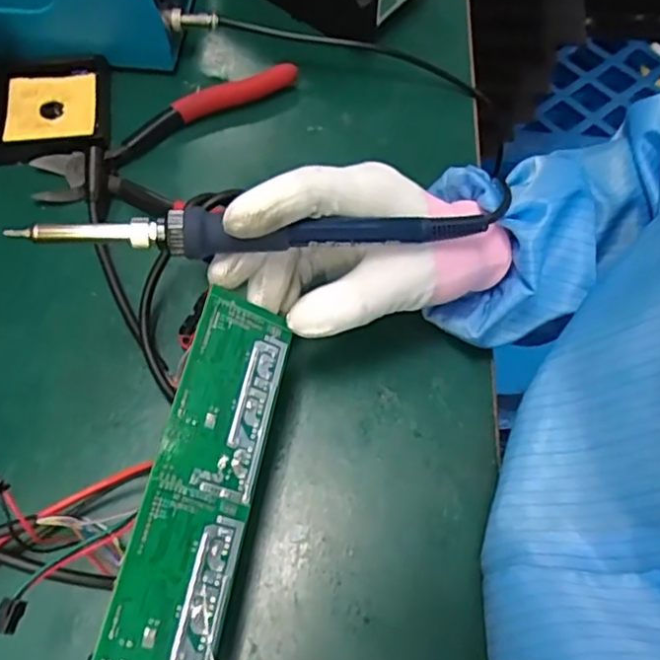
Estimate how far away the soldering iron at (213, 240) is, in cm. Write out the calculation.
Edge pixels: (5, 231), (482, 231)
Real span across the view ≈ 21.0 cm
Span in the image = 482 - 5 = 477 px
Focal length ≈ 640 px
Depth = focal length * real span / span in the image = 640 * 21.0 / 477 = 28.2 cm
